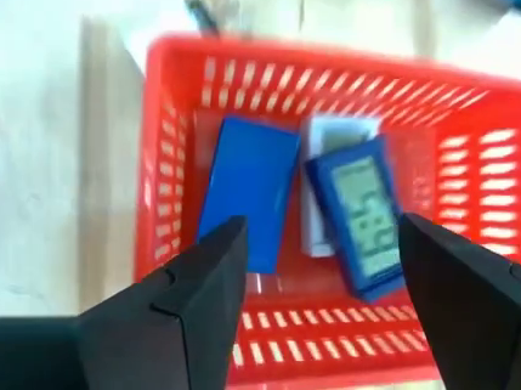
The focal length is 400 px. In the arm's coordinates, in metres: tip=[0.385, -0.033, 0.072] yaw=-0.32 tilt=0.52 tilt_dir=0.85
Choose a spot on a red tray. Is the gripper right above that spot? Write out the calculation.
Red tray: pixel (345, 68)
Going straight down, the gripper lands at: (287, 228)
Offset right in the picture ≈ 0.013 m
Offset up in the picture ≈ 0.058 m
Picture right, in the arm's axes = (cos(yaw), sin(yaw)) = (cos(-0.32), sin(-0.32)) = (0.949, -0.315)
Picture up, in the arm's axes = (-sin(yaw), cos(yaw)) = (0.315, 0.949)
Move = offset right × picture right + offset up × picture up = 0.013 × (0.949, -0.315) + 0.058 × (0.315, 0.949) = (0.031, 0.051) m
Target = tip + move = (0.385, -0.033) + (0.031, 0.051) = (0.416, 0.018) m
Length of the move = √(0.031² + 0.051²) = 0.060 m
Lined up (within 0.02 m)? 0.060 ≥ 0.02, so no
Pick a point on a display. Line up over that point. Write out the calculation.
Display: pixel (360, 214)
Going straight down, the gripper lands at: (287, 228)
Offset right in the picture ≈ 0.028 m
Offset up in the picture ≈ 0.006 m
Picture right, in the arm's axes = (cos(yaw), sin(yaw)) = (cos(-0.32), sin(-0.32)) = (0.949, -0.315)
Picture up, in the arm's axes = (-sin(yaw), cos(yaw)) = (0.315, 0.949)
Move = offset right × picture right + offset up × picture up = 0.028 × (0.949, -0.315) + 0.006 × (0.315, 0.949) = (0.028, -0.003) m
Target = tip + move = (0.385, -0.033) + (0.028, -0.003) = (0.413, -0.036) m
Length of the move = √(0.028² + (-0.003)²) = 0.028 m
Already lined up (within 0.02 m)? 0.028 ≥ 0.02, so no
